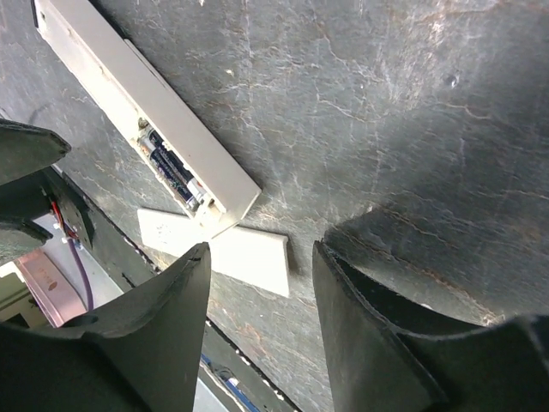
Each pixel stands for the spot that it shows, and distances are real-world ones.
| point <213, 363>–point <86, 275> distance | 11.4 inches. |
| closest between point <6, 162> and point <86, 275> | Point <6, 162>. |
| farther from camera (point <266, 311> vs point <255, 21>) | Point <266, 311>. |
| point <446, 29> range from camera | 3.4 inches. |
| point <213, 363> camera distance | 12.5 inches. |
